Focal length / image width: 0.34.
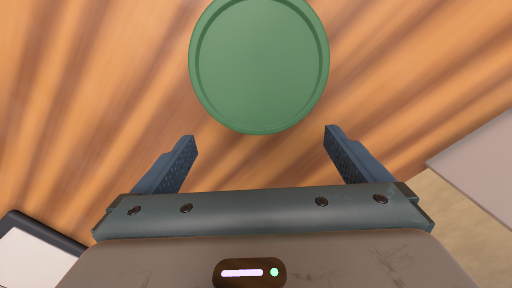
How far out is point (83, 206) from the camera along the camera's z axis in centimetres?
27.9

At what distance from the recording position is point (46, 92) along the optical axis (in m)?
0.196

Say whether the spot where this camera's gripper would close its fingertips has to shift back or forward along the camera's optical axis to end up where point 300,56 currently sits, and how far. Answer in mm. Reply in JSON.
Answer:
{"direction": "back", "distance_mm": 42}

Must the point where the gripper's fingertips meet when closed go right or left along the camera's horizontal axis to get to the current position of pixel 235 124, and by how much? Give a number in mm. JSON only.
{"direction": "left", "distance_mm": 18}

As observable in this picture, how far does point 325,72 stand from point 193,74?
88mm

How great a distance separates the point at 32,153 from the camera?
23.4 centimetres

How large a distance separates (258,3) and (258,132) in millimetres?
82

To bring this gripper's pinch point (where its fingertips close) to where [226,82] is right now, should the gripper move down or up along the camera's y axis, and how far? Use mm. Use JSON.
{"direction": "up", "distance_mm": 39}

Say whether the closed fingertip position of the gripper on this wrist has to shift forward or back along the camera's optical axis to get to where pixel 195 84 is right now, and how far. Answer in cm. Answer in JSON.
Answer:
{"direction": "back", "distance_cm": 3.3}

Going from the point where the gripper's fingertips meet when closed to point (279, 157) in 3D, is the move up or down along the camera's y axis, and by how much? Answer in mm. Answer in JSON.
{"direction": "down", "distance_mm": 20}

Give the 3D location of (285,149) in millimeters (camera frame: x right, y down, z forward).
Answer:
(35, 7, 225)

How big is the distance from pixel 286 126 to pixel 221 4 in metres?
0.087

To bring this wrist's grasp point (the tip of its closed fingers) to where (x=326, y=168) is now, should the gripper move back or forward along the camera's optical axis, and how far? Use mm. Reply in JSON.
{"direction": "forward", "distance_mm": 73}

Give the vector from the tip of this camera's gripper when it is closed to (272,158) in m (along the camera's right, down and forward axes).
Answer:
(0.018, 0.021, 0.067)

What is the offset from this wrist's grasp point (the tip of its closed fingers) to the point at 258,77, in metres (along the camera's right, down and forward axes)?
(-0.001, -0.042, -0.035)

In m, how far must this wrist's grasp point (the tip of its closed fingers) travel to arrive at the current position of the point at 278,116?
0.031

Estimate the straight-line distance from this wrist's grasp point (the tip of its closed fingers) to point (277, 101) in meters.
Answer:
0.040

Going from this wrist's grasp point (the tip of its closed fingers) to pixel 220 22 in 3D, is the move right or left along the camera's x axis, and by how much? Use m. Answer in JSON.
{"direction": "left", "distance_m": 0.024}

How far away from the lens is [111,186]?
259mm

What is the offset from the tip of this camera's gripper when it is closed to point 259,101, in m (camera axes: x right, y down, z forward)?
(0.000, -0.027, -0.026)
